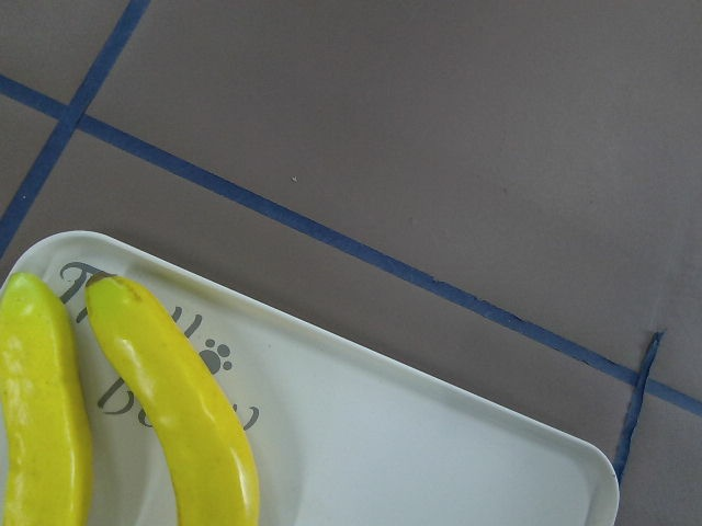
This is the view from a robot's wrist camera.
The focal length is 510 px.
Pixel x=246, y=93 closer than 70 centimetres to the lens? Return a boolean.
true
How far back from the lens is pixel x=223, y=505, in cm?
24.5 centimetres
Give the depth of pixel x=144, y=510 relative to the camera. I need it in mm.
272 millimetres
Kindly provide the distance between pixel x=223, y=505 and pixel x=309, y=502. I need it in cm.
6.2 centimetres
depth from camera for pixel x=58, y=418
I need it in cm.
24.1 centimetres
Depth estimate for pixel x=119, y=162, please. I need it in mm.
291 millimetres
